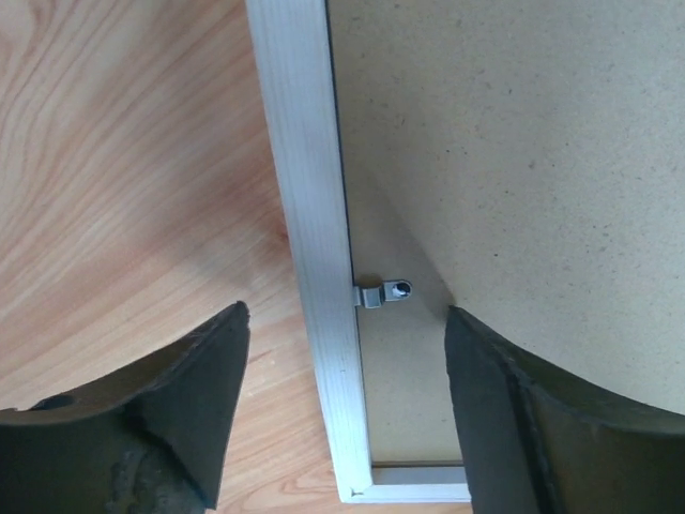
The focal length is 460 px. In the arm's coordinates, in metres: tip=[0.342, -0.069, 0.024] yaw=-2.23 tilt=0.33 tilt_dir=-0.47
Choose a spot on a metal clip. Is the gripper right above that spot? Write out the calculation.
Metal clip: pixel (393, 291)
Spot straight below the gripper: (345, 312)
Offset right in the picture ~ 0.015 m
Offset up in the picture ~ 0.002 m
Picture right, in the arm's axes = (cos(yaw), sin(yaw)) = (cos(-2.23), sin(-2.23)) = (-0.612, -0.790)
Picture up, in the arm's axes = (-sin(yaw), cos(yaw)) = (0.790, -0.612)
Move = offset right * picture right + offset up * picture up = 0.015 * (-0.612, -0.790) + 0.002 * (0.790, -0.612) = (-0.008, -0.013) m
Goal = tip + move = (0.342, -0.069) + (-0.008, -0.013) = (0.334, -0.082) m
Length of the move = sqrt((-0.008)**2 + (-0.013)**2) = 0.015 m
Lined up (within 0.02 m)? 0.015 < 0.02, so yes
